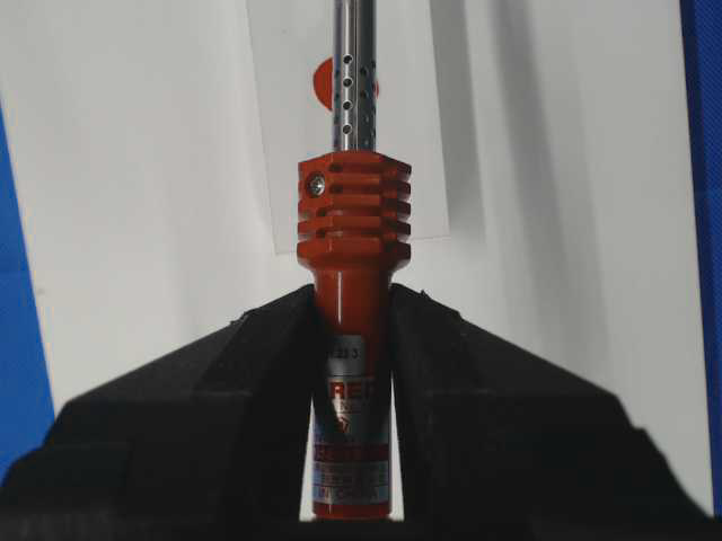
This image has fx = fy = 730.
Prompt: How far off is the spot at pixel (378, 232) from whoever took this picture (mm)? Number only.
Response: 148

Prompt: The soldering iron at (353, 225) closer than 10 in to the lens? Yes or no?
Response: Yes

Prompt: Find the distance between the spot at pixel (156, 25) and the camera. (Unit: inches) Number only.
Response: 9.7

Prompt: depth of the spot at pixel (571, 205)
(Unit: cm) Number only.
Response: 25.3

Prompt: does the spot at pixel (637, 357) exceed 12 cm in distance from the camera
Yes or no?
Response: Yes

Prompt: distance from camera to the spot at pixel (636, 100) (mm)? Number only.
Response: 249

